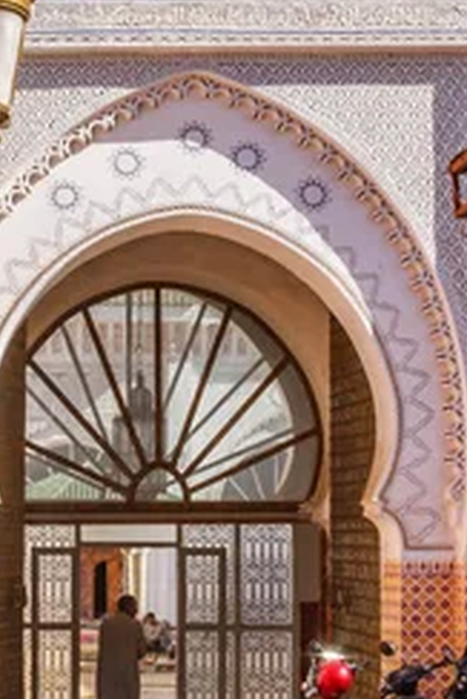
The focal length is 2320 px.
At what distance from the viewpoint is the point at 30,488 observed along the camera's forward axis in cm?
1814

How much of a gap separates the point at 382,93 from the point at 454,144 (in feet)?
1.49

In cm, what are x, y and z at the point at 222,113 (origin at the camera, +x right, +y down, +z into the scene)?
(-6, -122, 1195)

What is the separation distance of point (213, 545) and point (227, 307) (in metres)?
1.94

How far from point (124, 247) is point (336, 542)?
2.30 meters

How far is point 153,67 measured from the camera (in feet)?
39.0

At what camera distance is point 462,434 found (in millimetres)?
11921

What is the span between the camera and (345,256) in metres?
12.0

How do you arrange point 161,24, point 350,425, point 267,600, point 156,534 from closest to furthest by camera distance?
1. point 161,24
2. point 350,425
3. point 267,600
4. point 156,534

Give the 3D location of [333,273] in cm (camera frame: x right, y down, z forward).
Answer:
(52, -39, 1196)

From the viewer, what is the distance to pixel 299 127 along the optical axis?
39.2 ft

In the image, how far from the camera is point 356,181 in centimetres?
1198

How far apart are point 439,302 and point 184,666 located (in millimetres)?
5247

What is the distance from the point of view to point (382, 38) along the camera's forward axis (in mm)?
11812

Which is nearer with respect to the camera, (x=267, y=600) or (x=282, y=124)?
(x=282, y=124)

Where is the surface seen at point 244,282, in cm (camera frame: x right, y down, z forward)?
(8, -44, 1532)

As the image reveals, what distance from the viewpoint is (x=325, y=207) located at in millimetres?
11988

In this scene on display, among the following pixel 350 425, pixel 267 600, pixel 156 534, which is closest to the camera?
pixel 350 425

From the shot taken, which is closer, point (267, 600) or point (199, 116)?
point (199, 116)

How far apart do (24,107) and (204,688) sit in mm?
5856

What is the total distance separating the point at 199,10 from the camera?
38.7 feet

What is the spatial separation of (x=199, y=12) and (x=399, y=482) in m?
2.62
